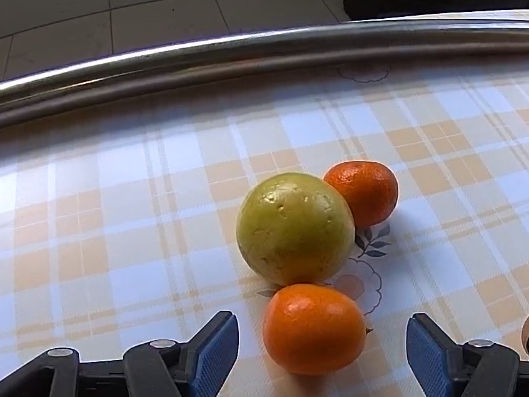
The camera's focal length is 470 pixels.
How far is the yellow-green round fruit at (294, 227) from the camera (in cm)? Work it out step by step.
True size ≈ 4.6 cm
Edge pixels: (236, 232), (353, 223)
Size in the image = √((353 − 236)² + (232 − 223)²) = 117 px
Distance = focal length × true size / size in the image = 470 × 4.6 / 117 = 18.5 cm
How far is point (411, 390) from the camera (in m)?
0.183
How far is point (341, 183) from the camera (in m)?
0.205
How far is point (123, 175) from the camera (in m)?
0.227
